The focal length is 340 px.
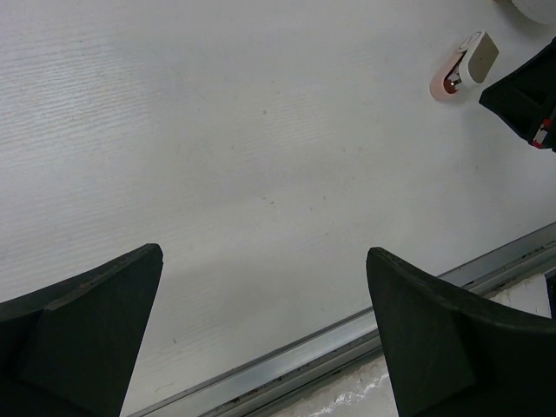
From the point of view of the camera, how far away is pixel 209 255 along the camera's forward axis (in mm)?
265

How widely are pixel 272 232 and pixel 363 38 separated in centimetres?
18.9

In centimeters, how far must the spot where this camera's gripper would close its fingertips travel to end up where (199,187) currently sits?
12.7

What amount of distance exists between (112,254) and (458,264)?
326mm

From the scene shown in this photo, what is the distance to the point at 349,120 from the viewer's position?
29.8 centimetres

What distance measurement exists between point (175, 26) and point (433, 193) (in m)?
0.271

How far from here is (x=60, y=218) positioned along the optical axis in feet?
0.756

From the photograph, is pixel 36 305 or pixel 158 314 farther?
pixel 158 314

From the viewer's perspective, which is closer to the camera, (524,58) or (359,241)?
(359,241)

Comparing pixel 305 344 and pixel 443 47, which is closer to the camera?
pixel 305 344

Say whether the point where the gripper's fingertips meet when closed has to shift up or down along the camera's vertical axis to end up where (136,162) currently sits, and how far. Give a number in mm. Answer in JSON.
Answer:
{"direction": "up", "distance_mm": 54}

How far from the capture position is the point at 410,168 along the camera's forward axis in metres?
0.322

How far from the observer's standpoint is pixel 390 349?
4.67 inches

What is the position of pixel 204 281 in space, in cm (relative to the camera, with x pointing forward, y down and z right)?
(26.5, 5.2, -5.5)

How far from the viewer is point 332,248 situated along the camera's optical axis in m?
0.300

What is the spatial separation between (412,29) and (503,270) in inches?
10.88

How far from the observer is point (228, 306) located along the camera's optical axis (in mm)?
273

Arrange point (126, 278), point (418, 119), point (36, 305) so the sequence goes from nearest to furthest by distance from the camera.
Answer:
point (36, 305), point (126, 278), point (418, 119)

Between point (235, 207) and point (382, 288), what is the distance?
0.163 metres

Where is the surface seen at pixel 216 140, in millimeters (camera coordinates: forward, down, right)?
(262, -57, -45)

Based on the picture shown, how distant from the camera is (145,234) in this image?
0.249 meters

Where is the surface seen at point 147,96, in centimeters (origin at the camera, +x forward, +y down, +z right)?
(24.4, -8.5, -9.2)

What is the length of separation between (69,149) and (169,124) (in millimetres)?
70

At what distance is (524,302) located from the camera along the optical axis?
0.382 m

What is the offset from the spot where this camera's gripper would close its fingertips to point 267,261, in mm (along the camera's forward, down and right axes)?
(131, 22, -1)

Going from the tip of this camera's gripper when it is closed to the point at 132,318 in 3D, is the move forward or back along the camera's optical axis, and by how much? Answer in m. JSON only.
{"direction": "back", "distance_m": 0.029}

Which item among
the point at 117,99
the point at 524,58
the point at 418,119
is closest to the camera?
the point at 117,99
